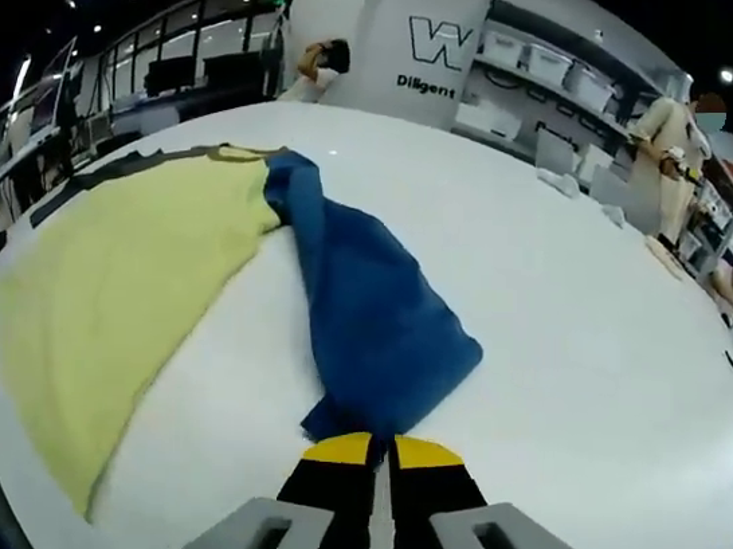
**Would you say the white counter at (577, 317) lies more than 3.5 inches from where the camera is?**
yep

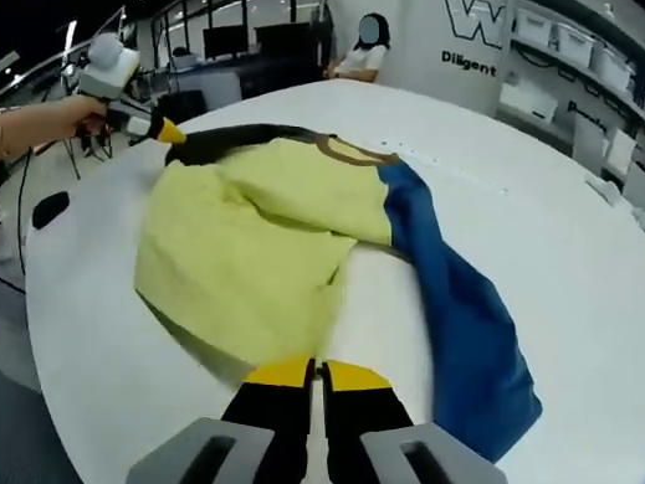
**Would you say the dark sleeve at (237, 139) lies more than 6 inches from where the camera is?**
yep

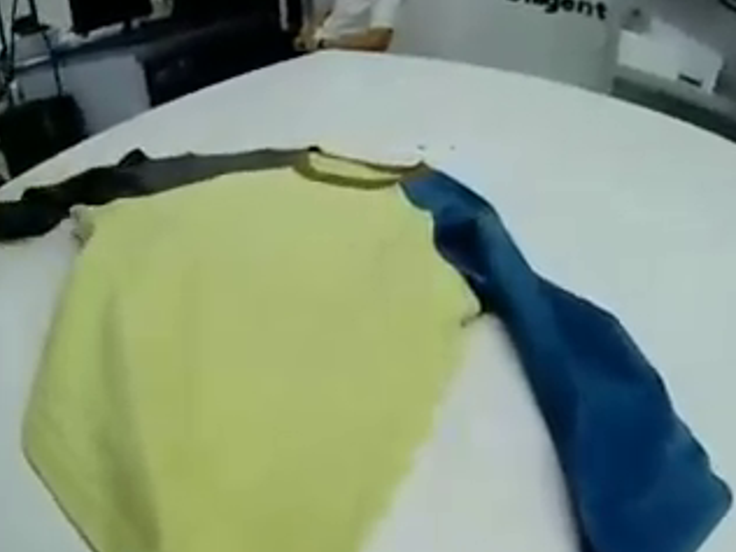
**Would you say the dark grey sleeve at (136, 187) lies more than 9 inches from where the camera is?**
yep

